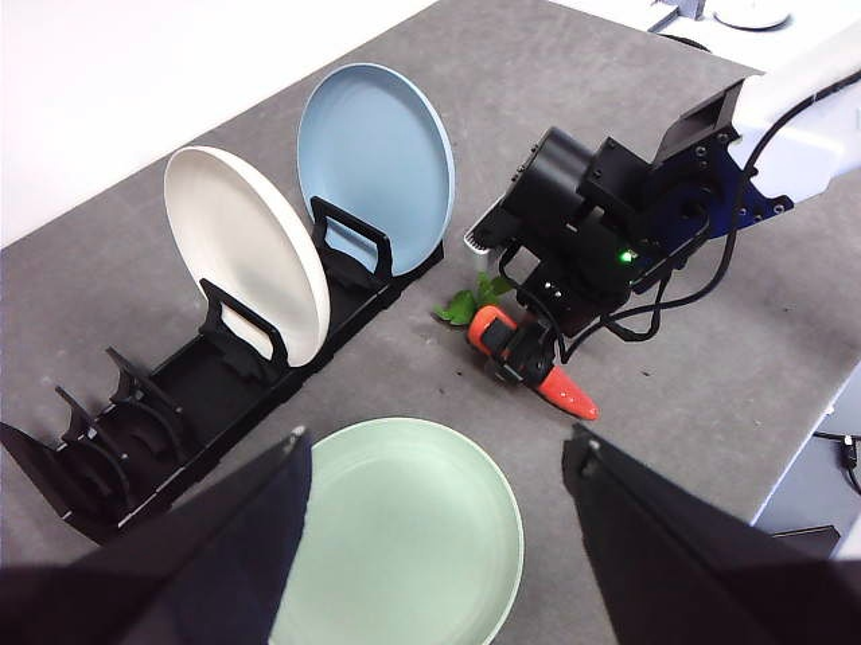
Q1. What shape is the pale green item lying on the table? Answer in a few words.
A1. Round and flat

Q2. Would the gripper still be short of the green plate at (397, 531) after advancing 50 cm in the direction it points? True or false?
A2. False

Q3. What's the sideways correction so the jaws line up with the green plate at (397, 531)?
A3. Roughly 3.3 cm left for the green plate at (397, 531).

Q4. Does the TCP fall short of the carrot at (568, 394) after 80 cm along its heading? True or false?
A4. False

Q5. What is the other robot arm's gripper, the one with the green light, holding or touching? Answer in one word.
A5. Carrot

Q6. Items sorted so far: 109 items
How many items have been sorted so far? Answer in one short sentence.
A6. So far, 109 items have been sorted.

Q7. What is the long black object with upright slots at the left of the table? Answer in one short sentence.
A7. It is a dish rack.

